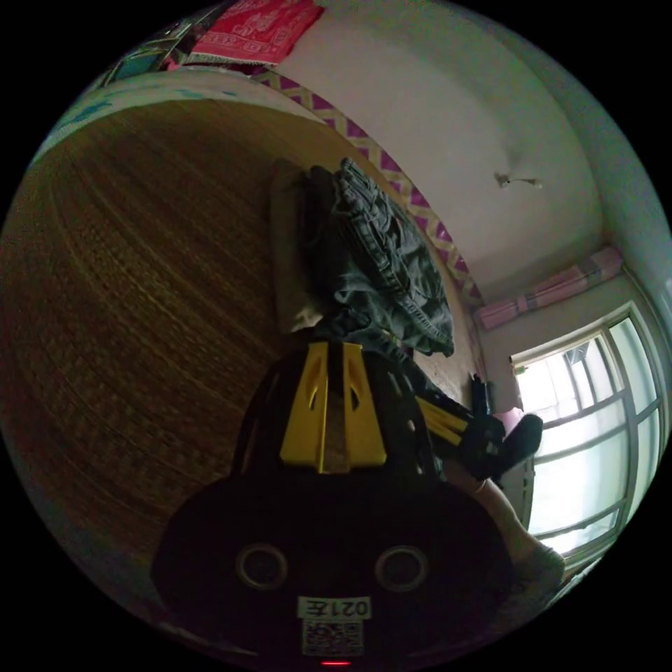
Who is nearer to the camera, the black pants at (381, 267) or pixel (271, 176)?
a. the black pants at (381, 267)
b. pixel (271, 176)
a
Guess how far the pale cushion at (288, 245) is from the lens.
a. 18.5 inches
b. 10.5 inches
b
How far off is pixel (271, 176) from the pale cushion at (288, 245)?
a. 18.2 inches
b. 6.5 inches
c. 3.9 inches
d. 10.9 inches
d
